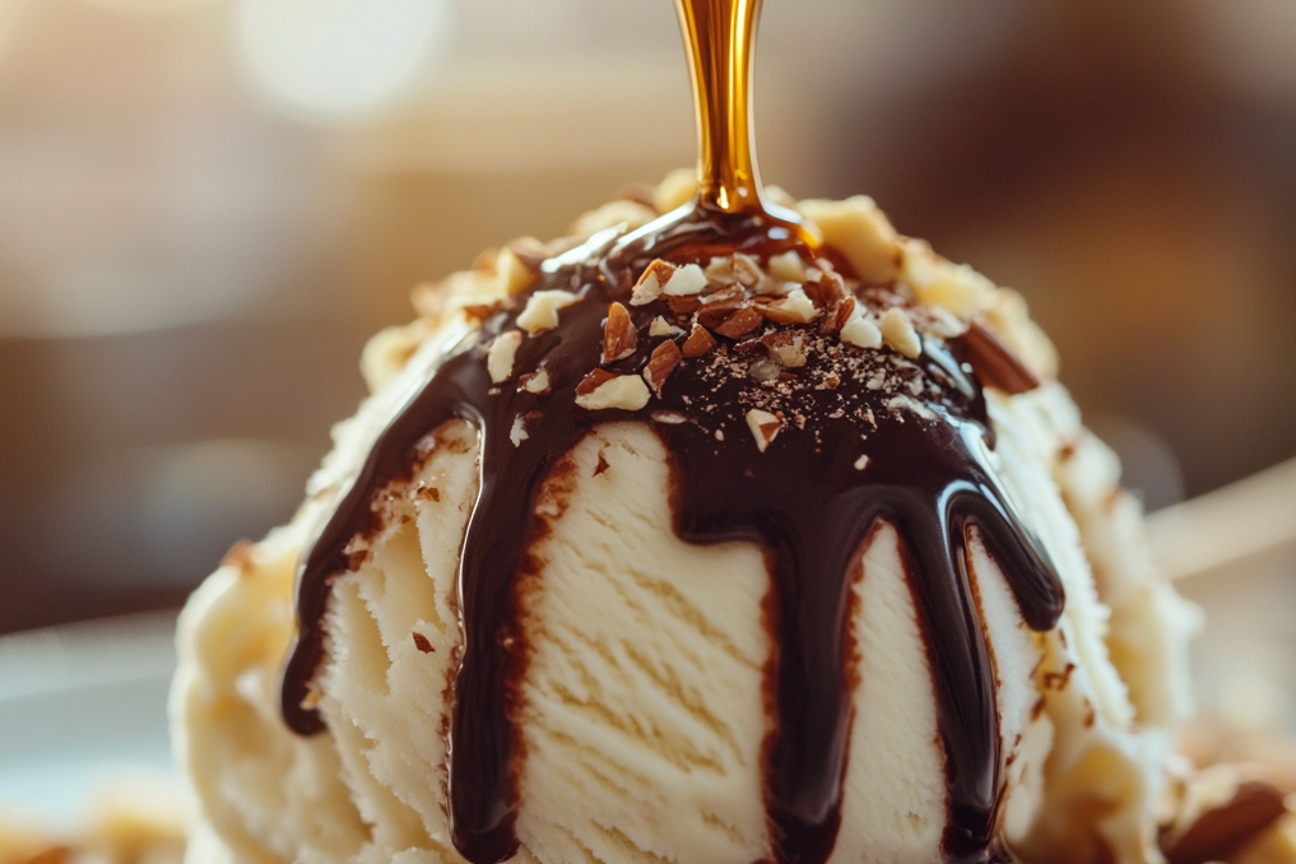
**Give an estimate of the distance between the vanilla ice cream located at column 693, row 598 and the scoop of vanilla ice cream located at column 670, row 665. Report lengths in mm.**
5

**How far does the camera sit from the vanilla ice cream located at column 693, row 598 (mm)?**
147

